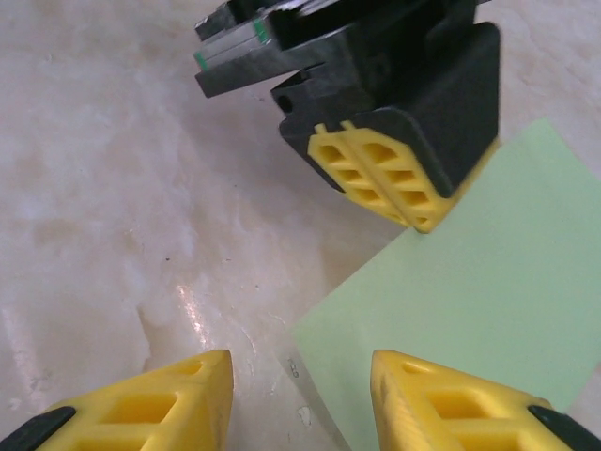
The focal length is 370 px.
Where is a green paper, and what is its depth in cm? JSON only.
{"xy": [491, 296], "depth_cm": 16.4}
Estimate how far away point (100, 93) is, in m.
0.183
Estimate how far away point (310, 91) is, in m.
0.098
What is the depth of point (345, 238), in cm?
16.8
